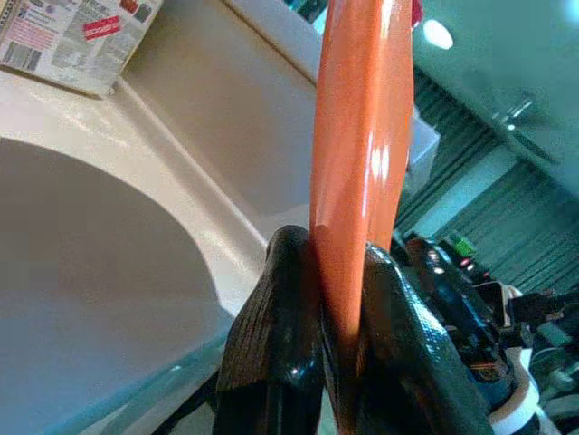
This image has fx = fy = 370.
Can you estimate how far the spot at (x=61, y=53) is from the spot at (x=84, y=360), in cm? Just the number. Answer: 34.0
Need to know the nearer one: the spot at (x=61, y=53) or the spot at (x=84, y=360). Answer: spot at (x=84, y=360)
Compute the depth of the spot at (x=358, y=87) in camera coordinates. Use cm. Just the number. Answer: 6.6
Where along the depth axis is the spot at (x=140, y=76), counting from the camera, in cm? Just the number. Answer: 49.4
How far is the spot at (x=96, y=410) from me, looking through this camera, in cm? Just the number. Answer: 18.7
From the spot at (x=358, y=87), how far is the spot at (x=121, y=168), in cm? Just the number. Answer: 38.2
Based on this photo, what's the distance between the spot at (x=96, y=410) and the spot at (x=140, y=76), in cm? Just the number. Answer: 43.6
